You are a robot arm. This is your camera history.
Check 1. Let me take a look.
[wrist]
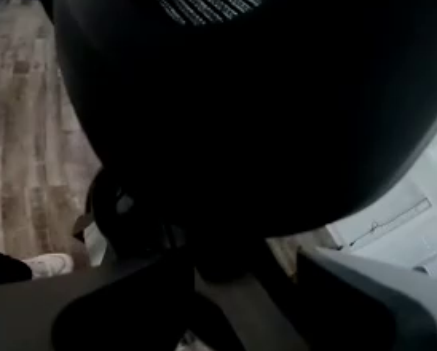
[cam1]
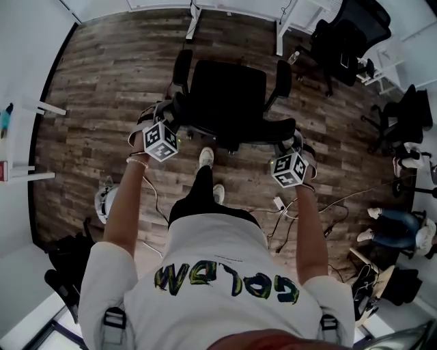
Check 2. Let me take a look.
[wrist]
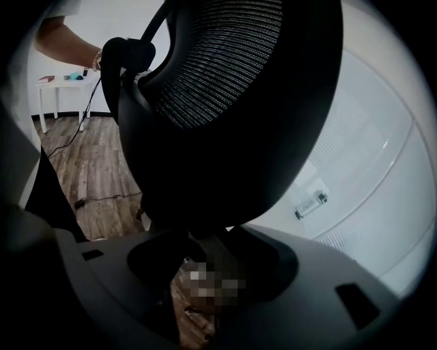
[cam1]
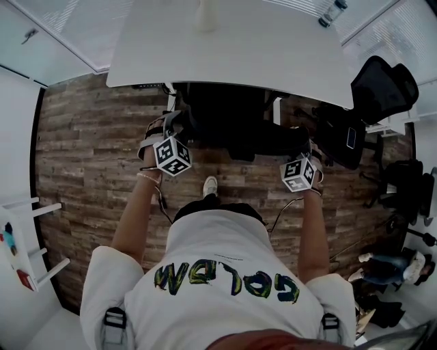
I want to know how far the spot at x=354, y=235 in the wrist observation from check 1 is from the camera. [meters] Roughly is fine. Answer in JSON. {"value_m": 1.3}
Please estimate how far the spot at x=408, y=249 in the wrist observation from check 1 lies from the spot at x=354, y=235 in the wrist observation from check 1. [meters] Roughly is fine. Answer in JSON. {"value_m": 0.3}
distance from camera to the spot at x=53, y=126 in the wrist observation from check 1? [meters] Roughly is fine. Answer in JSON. {"value_m": 1.2}
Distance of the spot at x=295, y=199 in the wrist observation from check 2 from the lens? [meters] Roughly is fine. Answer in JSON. {"value_m": 0.7}
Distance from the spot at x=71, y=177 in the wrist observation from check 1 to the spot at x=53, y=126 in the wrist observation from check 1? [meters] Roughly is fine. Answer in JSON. {"value_m": 0.3}
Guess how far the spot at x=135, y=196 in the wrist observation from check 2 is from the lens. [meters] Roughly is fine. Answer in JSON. {"value_m": 0.9}
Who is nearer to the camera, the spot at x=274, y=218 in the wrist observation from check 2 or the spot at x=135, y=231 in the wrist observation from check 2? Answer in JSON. {"value": "spot at x=274, y=218 in the wrist observation from check 2"}
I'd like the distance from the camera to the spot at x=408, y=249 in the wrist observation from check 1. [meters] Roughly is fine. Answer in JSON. {"value_m": 1.1}
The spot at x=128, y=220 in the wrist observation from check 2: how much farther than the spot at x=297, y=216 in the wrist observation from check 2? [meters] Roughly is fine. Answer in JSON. {"value_m": 0.1}
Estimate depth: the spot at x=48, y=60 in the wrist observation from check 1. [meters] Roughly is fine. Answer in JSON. {"value_m": 1.4}
